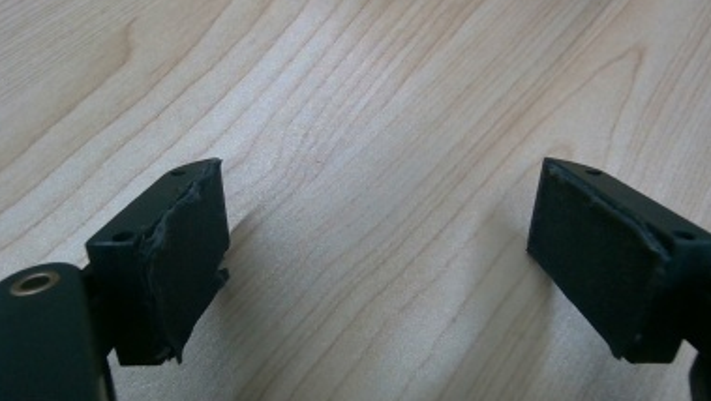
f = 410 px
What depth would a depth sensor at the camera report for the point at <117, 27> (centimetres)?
13.0
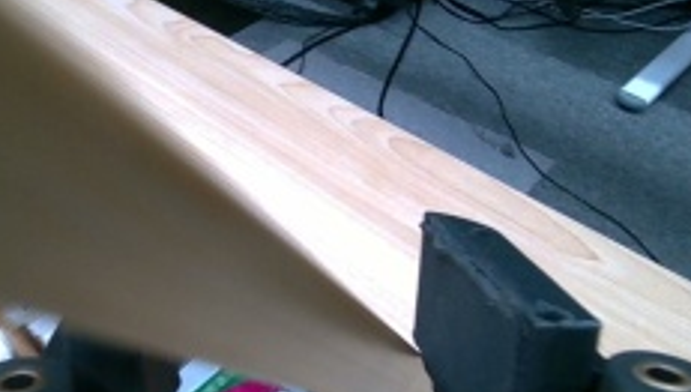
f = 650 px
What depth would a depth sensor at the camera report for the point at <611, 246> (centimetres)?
38.1
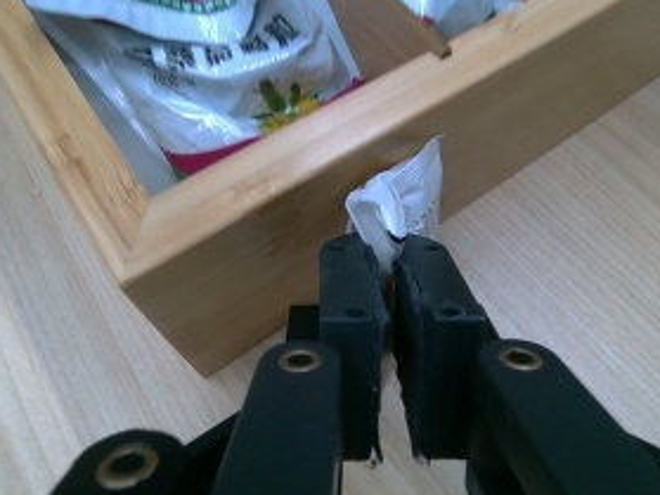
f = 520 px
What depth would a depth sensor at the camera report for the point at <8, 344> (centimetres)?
15.4
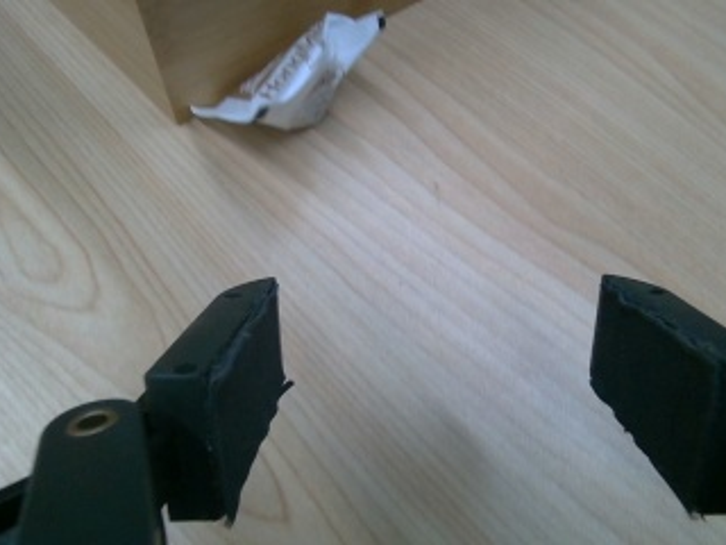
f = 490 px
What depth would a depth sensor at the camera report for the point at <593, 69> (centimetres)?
20.3
